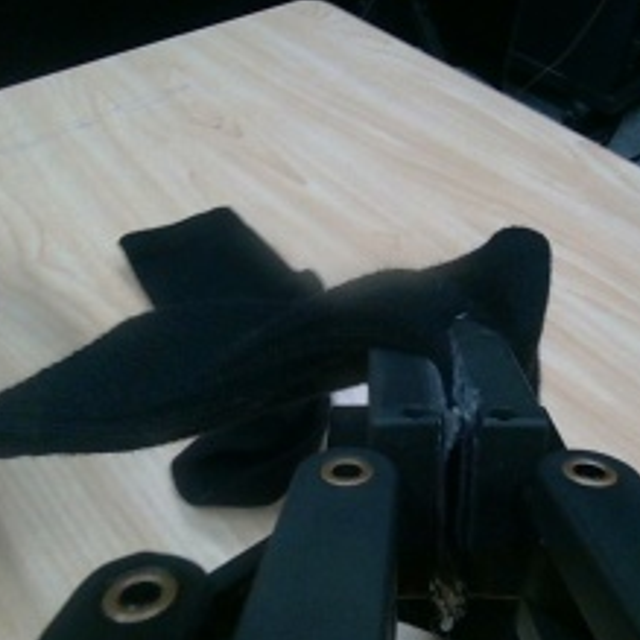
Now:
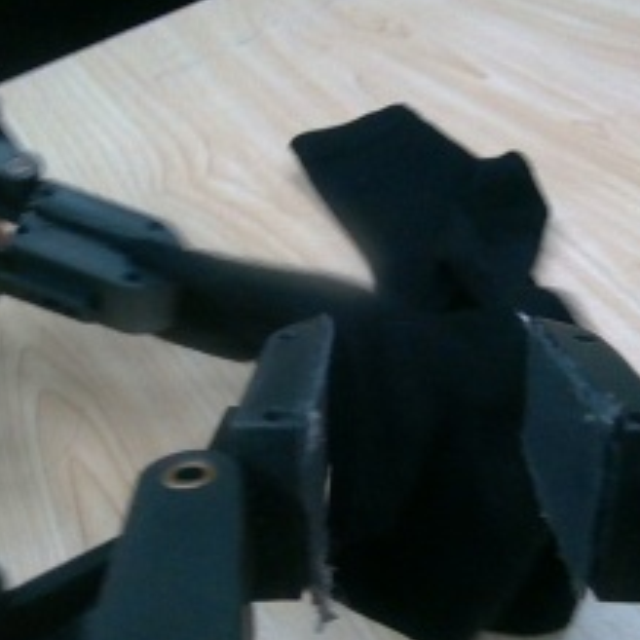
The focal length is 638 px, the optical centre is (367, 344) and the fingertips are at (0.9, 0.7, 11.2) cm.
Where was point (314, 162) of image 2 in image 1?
[140, 260]
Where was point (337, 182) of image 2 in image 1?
[160, 280]
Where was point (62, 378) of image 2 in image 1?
out of view
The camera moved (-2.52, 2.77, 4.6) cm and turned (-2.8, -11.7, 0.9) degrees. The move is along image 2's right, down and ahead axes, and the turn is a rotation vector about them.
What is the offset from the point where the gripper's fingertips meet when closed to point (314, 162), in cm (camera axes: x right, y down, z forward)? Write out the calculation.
Same point in image 1: (140, 260)
Lens distortion: small
Corrected for the turn = (140, 260) rotated by (2.8, 11.7, -0.9) degrees = (276, 235)
Parallax in y = 235 - 162 = 73 px
Pixels from centre = 235 - 344 = -109 px
Depth = (focal length * move down - pixels from centre * move ahead) / parallax = (638 * 2.77 - (-109) * 4.6) / 73 = (1767.26 - (-501.4)) / 73 = 2268.66 / 73 = 31.1 cm
Right of the camera = (x - centre x) * depth / focal length = (314 - 367) * 31.1 / 638 = -2.6 cm
Down from the camera = (y - centre y) * depth / focal length = (162 - 344) * 31.1 / 638 = -8.9 cm
From the fingertips = (right, down, depth) - fingertips = (-2.6, -8.9, 31.1) - (0.9, 0.7, 11.2) = (-3.5, -9.6, 19.9) cm
Would the fingertips close on that exact spot? no
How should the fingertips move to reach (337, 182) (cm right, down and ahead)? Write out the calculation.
Same point in image 1: (160, 280)
Lens distortion: small
Corrected for the turn = (160, 280) rotated by (2.8, 11.7, -0.9) degrees = (295, 254)
Parallax in y = 254 - 182 = 72 px
Pixels from centre = 254 - 344 = -90 px
Depth = (focal length * move down - pixels from centre * move ahead) / parallax = (638 * 2.77 - (-90) * 4.6) / 72 = (1767.26 - (-414)) / 72 = 2181.26 / 72 = 30.3 cm
Right of the camera = (x - centre x) * depth / focal length = (337 - 367) * 30.3 / 638 = -1.4 cm
Down from the camera = (y - centre y) * depth / focal length = (182 - 344) * 30.3 / 638 = -7.7 cm
From the fingertips = (right, down, depth) - fingertips = (-1.4, -7.7, 30.3) - (0.9, 0.7, 11.2) = (-2.3, -8.4, 19.1) cm
Would the fingertips close on that exact spot? no
